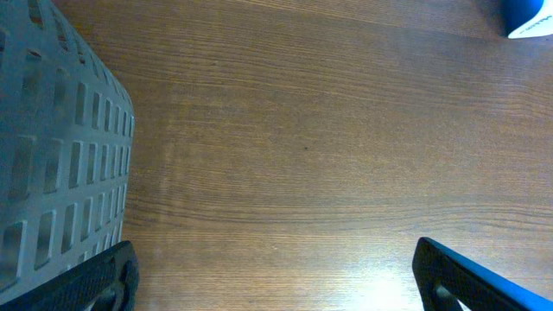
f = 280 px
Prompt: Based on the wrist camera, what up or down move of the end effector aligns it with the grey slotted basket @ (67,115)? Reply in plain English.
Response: To line the gripper up with the grey slotted basket in its own frame, it must move 26 mm up.

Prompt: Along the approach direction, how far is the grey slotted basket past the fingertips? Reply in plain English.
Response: Depth-wise, along the approach, the grey slotted basket lies in front of the fingers by 73 mm.

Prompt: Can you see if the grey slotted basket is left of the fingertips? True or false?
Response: True.

